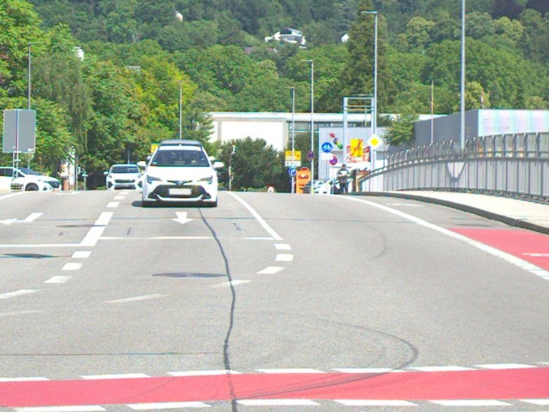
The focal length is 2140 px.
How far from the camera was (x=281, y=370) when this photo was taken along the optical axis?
50.2 feet

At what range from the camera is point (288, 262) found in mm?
30249

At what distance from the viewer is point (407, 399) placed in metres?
13.8

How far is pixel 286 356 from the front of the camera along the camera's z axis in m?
16.6

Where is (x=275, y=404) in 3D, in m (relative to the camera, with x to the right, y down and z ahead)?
(0.01, 1.22, 13.28)

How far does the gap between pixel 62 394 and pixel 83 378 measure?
38.3 inches

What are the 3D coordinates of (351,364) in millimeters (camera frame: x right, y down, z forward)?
(575, 1178, 16042)

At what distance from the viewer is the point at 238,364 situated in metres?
15.8

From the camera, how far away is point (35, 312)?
816 inches

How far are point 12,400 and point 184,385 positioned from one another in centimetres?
141

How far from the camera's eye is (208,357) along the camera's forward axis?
1631cm

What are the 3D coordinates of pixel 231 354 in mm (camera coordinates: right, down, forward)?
(-342, 1158, 16750)

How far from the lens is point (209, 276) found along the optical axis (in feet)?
88.0

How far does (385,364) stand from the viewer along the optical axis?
1617 cm

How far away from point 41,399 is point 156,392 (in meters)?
0.86
